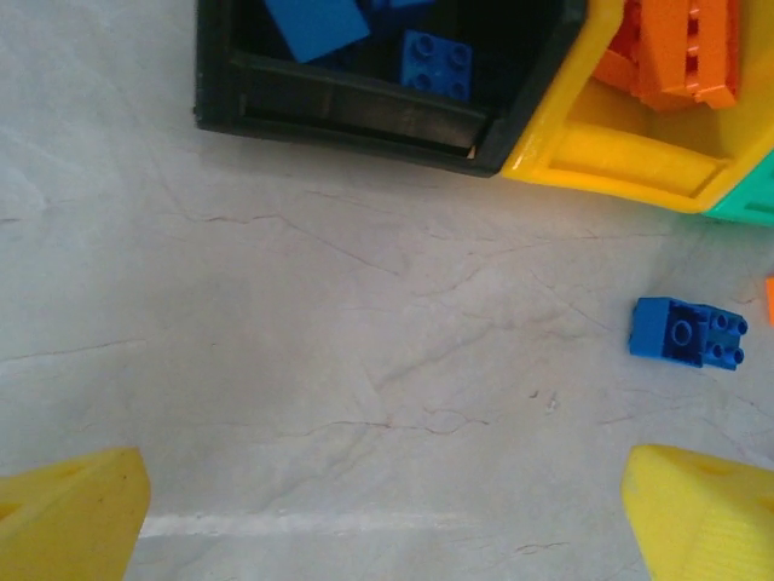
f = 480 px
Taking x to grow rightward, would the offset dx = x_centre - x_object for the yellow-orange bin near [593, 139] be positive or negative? negative
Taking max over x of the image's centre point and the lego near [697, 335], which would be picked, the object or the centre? the object
